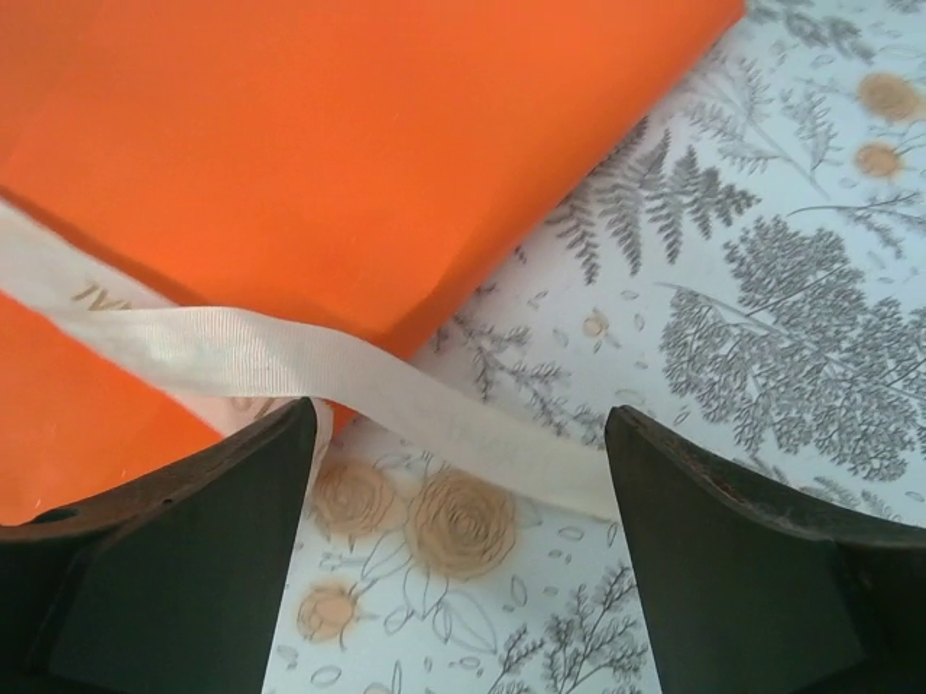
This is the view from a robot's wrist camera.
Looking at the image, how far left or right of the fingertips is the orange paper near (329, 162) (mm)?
left 49 mm
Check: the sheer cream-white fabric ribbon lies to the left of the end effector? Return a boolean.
true
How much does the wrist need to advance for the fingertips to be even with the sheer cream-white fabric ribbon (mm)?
28 mm
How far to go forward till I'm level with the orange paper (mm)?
105 mm
